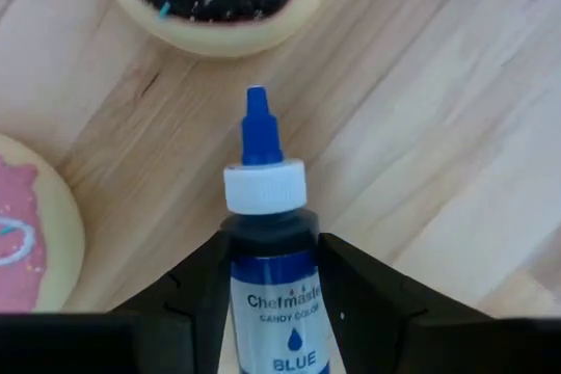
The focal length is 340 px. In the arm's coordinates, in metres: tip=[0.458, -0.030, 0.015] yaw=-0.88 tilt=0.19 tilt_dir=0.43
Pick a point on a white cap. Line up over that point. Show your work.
White cap: pixel (265, 187)
Spot straight below the gripper: (276, 246)
Error right in the image ≈ -0.005 m
Error up in the image ≈ 0.019 m
Image right, in the arm's axes = (cos(yaw), sin(yaw)) = (cos(-0.88), sin(-0.88)) = (0.637, -0.771)
Image up, in the arm's axes = (-sin(yaw), cos(yaw)) = (0.771, 0.637)
Move = error right × image right + error up × image up = -0.005 × (0.637, -0.771) + 0.019 × (0.771, 0.637) = (0.011, 0.016) m
Goal = tip + move = (0.458, -0.030) + (0.011, 0.016) = (0.469, -0.014) m
Distance to move = √(0.011² + 0.016²) = 0.019 m
Lined up already (within 0.02 m)? 0.019 < 0.02, so yes
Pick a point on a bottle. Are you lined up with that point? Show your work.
Bottle: pixel (281, 320)
Spot straight below the gripper: (276, 246)
Error right in the image ≈ 0.000 m
Error up in the image ≈ -0.019 m
Image right, in the arm's axes = (cos(yaw), sin(yaw)) = (cos(-0.88), sin(-0.88)) = (0.637, -0.771)
Image up, in the arm's axes = (-sin(yaw), cos(yaw)) = (0.771, 0.637)
Move = error right × image right + error up × image up = 0.000 × (0.637, -0.771) + (-0.019) × (0.771, 0.637) = (-0.015, -0.012) m
Goal = tip + move = (0.458, -0.030) + (-0.015, -0.012) = (0.443, -0.042) m
Distance to move = √((-0.015)² + (-0.012)²) = 0.019 m
Lined up (within 0.02 m)? 0.019 < 0.02, so yes
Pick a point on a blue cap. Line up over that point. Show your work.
Blue cap: pixel (262, 152)
Spot straight below the gripper: (276, 246)
Error right in the image ≈ -0.004 m
Error up in the image ≈ 0.029 m
Image right, in the arm's axes = (cos(yaw), sin(yaw)) = (cos(-0.88), sin(-0.88)) = (0.637, -0.771)
Image up, in the arm's axes = (-sin(yaw), cos(yaw)) = (0.771, 0.637)
Move = error right × image right + error up × image up = -0.004 × (0.637, -0.771) + 0.029 × (0.771, 0.637) = (0.020, 0.022) m
Goal = tip + move = (0.458, -0.030) + (0.020, 0.022) = (0.478, -0.008) m
Distance to move = √(0.020² + 0.022²) = 0.030 m
Lined up already (within 0.02 m)? 0.030 ≥ 0.02, so no
